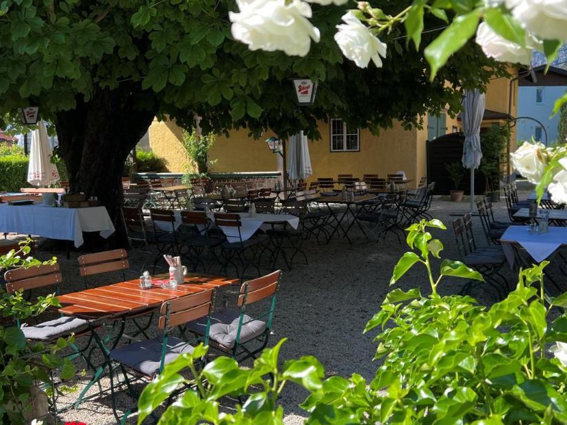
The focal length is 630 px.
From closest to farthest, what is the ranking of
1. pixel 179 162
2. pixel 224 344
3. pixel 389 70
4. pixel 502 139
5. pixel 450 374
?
pixel 450 374
pixel 224 344
pixel 389 70
pixel 502 139
pixel 179 162

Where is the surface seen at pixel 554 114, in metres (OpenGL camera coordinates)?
(0.40, 0.15, -0.92)

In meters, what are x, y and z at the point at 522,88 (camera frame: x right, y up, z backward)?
(16.73, 8.69, -43.36)

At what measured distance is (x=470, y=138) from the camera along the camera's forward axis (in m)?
14.7

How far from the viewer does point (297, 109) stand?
24.9 ft

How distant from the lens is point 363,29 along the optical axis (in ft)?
3.99

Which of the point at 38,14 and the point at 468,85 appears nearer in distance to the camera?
the point at 38,14

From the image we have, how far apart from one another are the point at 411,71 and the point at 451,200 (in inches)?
415

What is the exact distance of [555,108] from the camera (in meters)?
0.96

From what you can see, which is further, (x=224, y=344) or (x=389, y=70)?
(x=389, y=70)

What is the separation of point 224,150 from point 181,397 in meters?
23.0

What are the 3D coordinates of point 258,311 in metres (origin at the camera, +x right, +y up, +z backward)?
(-0.27, -1.08, -6.88)

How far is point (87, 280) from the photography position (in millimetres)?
8640

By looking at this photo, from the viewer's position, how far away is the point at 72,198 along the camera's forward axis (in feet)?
31.9

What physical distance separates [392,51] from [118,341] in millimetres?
4229

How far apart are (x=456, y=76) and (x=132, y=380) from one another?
648cm

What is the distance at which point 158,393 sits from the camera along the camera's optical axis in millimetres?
1053

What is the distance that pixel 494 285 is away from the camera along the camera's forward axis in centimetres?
683

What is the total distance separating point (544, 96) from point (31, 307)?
4365 centimetres

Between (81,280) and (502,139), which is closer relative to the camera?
(81,280)

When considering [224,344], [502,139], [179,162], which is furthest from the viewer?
[179,162]

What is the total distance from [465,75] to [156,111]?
4.43 meters

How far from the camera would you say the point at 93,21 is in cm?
575
